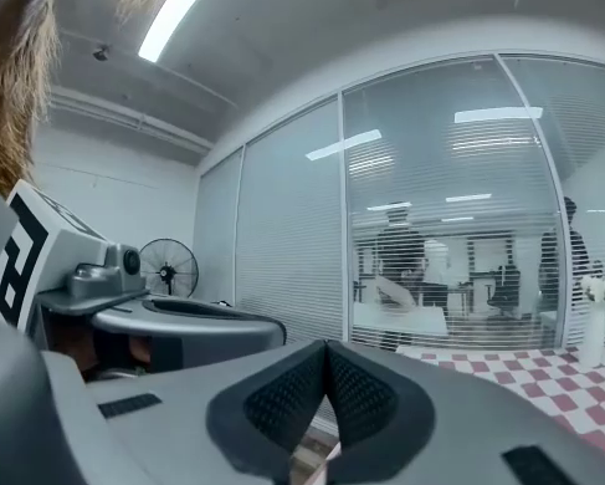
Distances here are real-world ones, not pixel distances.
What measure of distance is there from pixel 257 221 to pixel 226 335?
4.797 ft

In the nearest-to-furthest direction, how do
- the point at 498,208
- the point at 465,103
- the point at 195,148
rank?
the point at 498,208
the point at 465,103
the point at 195,148

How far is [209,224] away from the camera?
207.1 cm

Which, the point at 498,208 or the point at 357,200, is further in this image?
the point at 357,200

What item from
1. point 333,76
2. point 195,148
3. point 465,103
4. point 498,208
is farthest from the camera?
point 195,148

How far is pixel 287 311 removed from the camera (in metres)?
1.212

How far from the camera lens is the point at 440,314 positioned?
0.662 meters

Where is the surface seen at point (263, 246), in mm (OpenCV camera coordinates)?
(-292, 32, 1420)

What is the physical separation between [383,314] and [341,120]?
1208mm

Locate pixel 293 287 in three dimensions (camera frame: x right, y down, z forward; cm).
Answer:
(-6.0, 29.3, 119.5)

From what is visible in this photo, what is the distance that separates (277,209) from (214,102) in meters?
2.138

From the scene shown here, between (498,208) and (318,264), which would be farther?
(318,264)

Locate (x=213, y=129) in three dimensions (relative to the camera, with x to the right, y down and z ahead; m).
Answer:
(-1.329, -1.617, 2.427)

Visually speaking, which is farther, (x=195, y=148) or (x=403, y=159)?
(x=195, y=148)

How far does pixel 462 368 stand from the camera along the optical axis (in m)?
0.433

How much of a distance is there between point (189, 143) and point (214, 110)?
59.5 cm

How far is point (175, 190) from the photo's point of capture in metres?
2.312

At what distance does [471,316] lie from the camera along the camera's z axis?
57.2 centimetres

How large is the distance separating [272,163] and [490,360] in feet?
5.857

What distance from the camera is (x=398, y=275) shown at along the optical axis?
2.656ft

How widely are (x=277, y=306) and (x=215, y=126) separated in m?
2.632

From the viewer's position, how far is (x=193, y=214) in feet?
7.912

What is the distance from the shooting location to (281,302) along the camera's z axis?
1.254 m
